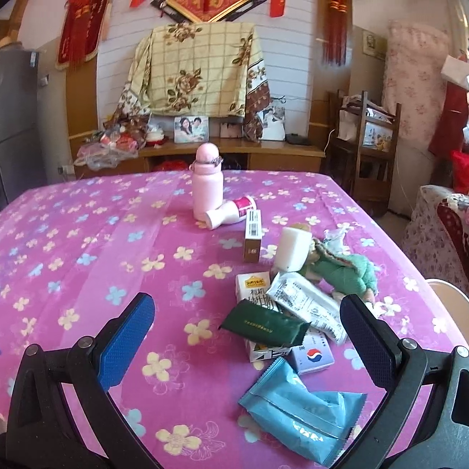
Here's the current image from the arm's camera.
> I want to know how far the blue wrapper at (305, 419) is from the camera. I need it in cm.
15.4 centimetres, roughly.
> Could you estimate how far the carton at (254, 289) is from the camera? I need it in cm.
Its depth is about 28.0 centimetres.
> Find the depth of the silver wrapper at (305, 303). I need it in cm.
Depth: 26.6 centimetres.
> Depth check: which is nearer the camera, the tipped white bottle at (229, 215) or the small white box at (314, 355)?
Should be the small white box.
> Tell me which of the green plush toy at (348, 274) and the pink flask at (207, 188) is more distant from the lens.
The farther one is the pink flask.
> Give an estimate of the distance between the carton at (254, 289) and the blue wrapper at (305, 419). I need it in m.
Approximately 0.172 metres.
